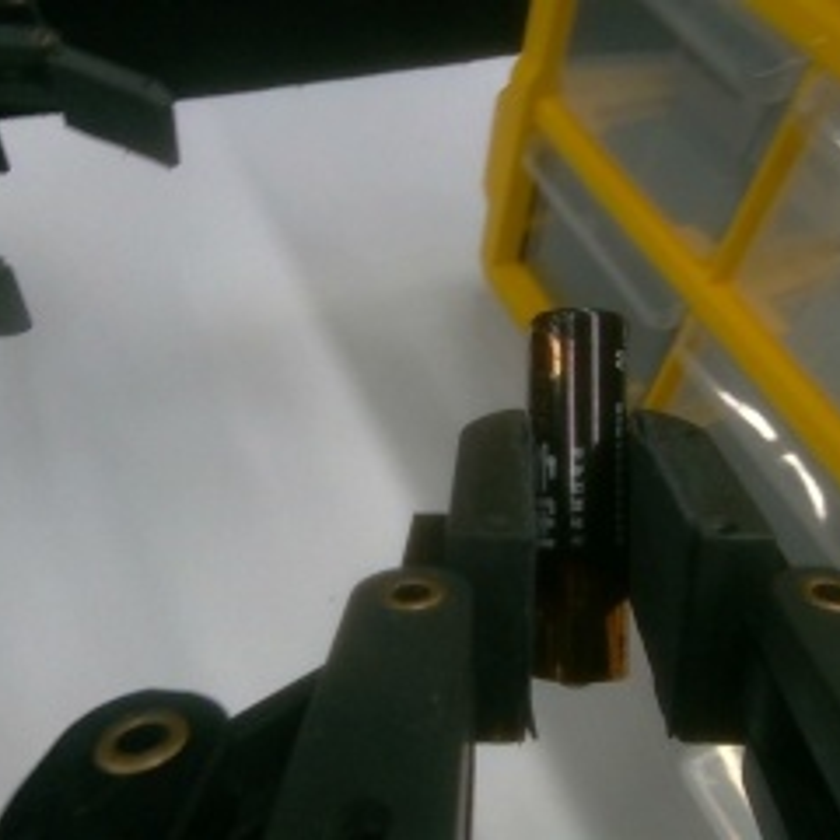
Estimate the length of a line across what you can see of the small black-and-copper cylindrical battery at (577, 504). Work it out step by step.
Physical size ≈ 4.4 cm
Opposite edges: (577, 309), (577, 684)
Size in pixels = 684 - 309 = 375 px
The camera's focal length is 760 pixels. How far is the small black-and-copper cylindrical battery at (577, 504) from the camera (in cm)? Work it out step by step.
Depth = focal length · physical size / size in pixels = 760 · 4.4 / 375 = 8.9 cm
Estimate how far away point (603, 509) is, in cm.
8.8
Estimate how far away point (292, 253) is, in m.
0.413
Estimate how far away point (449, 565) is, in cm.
7.0
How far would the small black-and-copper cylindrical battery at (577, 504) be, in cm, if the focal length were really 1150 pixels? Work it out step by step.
Depth = focal length · physical size / size in pixels = 1150 · 4.4 / 375 = 13.5 cm
